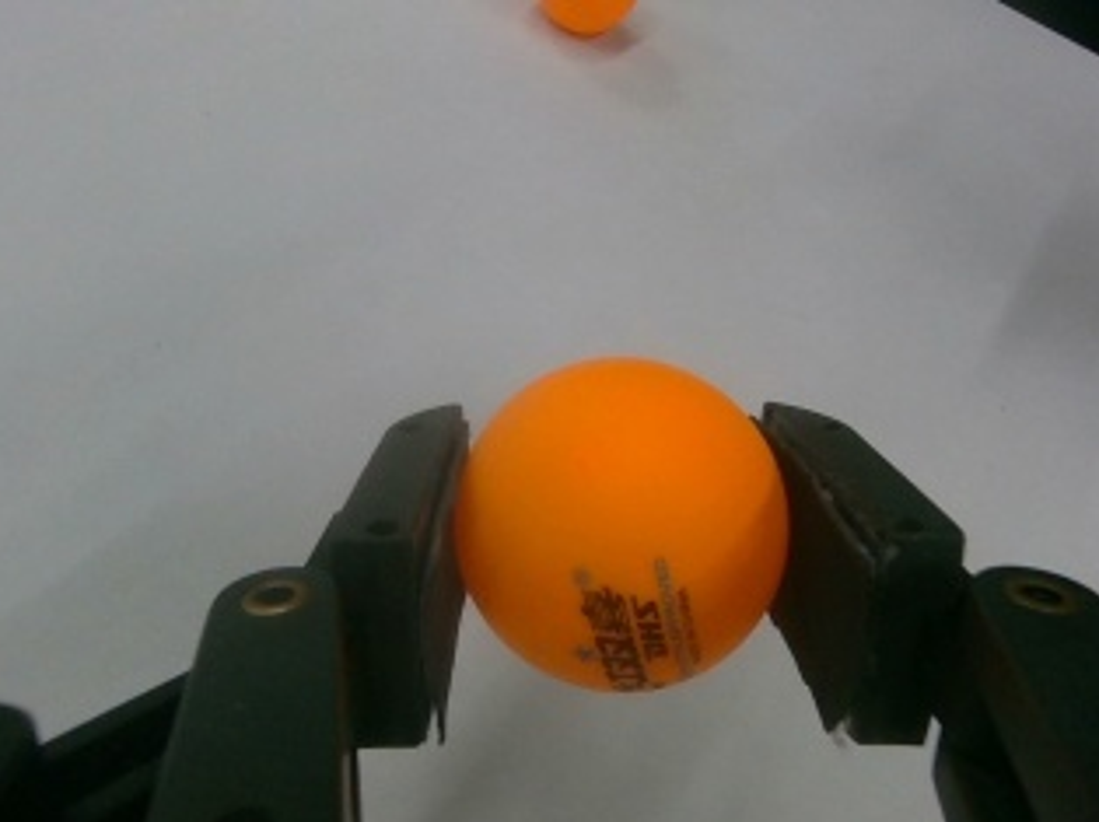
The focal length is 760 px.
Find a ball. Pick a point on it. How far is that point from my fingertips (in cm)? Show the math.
Where the fingertips would meet: pixel (604, 470), depth ≈ 11.4 cm
Ball: pixel (617, 519), depth ≈ 6.9 cm
Forward = object depth − fingertip depth = 6.9 − 11.4 = -4.5 cm
Right of the fingertips ≈ -0.3 cm
Down from the fingertips ≈ 0.2 cm
Distance = √(forward² + right² + down²) = √((-4.5)² + (-0.3)² + 0.2²) = 4.5 cm
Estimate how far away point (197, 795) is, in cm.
4.8
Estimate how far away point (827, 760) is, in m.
0.16
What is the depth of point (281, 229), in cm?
20.6
